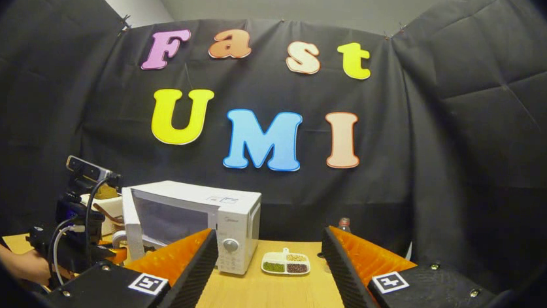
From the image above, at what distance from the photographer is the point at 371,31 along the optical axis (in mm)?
1008

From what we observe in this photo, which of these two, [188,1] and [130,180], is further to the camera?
[188,1]

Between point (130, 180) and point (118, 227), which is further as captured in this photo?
point (130, 180)

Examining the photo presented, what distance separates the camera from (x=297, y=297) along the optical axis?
1.344 feet

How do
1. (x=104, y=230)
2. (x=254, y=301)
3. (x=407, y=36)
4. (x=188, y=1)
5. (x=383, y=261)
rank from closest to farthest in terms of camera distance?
1. (x=383, y=261)
2. (x=254, y=301)
3. (x=104, y=230)
4. (x=407, y=36)
5. (x=188, y=1)

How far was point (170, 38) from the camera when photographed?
978 mm

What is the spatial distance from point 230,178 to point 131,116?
659 millimetres

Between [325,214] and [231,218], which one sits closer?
[231,218]

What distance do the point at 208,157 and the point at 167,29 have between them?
0.996 metres

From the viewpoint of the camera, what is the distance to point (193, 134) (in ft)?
3.060

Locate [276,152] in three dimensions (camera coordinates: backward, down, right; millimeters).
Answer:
(-931, -6, 12)

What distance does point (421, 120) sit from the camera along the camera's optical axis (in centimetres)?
78.8

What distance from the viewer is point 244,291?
0.422m

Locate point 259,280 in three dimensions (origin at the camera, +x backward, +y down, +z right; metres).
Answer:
(-0.487, 0.401, -0.038)

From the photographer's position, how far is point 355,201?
0.886 metres

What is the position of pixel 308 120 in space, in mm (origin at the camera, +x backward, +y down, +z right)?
(-940, -172, 163)

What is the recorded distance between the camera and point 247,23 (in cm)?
100.9

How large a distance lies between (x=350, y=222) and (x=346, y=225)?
0.384 m

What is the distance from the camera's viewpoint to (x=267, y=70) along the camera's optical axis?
3.171 ft

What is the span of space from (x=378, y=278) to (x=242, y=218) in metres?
0.451

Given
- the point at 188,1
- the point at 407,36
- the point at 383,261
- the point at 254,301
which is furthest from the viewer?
the point at 188,1

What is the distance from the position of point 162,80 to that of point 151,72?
101mm

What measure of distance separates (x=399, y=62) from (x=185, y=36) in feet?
4.104
